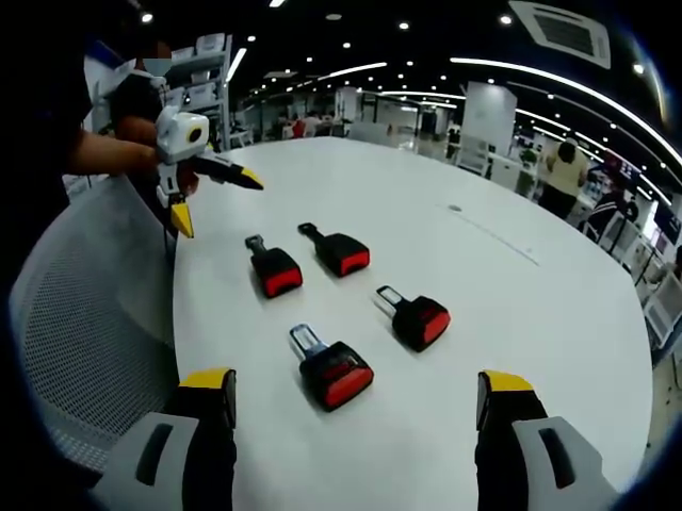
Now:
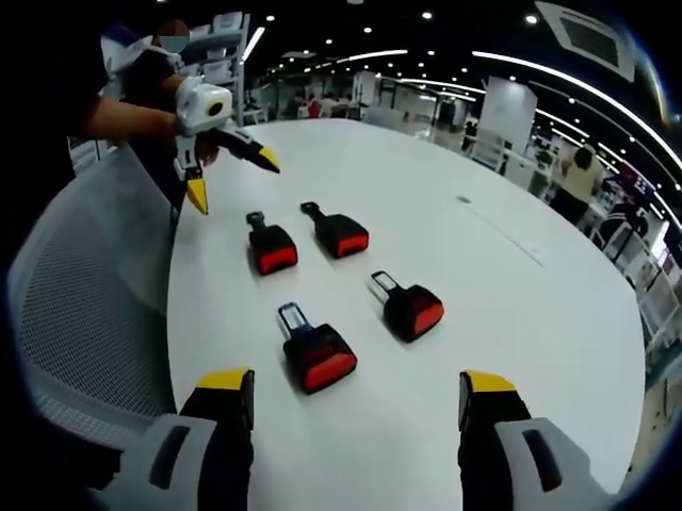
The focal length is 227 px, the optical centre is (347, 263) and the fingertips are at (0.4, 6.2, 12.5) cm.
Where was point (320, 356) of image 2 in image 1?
[338, 373]
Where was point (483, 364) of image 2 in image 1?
[495, 365]
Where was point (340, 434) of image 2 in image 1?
[363, 446]
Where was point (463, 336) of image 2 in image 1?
[470, 341]
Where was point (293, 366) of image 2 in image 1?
[311, 385]
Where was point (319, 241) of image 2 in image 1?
[320, 260]
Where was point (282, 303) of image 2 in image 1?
[293, 325]
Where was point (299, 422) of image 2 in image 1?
[321, 437]
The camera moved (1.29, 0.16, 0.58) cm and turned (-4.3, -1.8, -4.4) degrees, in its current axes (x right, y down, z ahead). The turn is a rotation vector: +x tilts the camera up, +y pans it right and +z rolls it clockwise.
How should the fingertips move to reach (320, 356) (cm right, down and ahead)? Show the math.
In image 1: (338, 373)
Lens distortion: small
Without the rotation = (338, 373) rotated by (4.3, 1.8, 4.4) degrees = (338, 352)
Disparity in x = 338 - 320 = 18 px
Pixels from centre = 338 - 347 = -9 px
Depth = (focal length × move right - pixels from centre × move ahead) / disparity = (227 × 1.29 - (-9) × 0.58) / 18 = (292.83 - (-5.22)) / 18 = 298.05 / 18 = 16.6 cm
Right of the camera ≈ -2.1 cm
Down from the camera ≈ 7.3 cm
Offset = (right, down, depth) - fingertips = (-2.1, 7.3, 16.6) - (0.4, 6.2, 12.5) = (-2.5, 1.1, 4.1) cm
Between the fingers? no
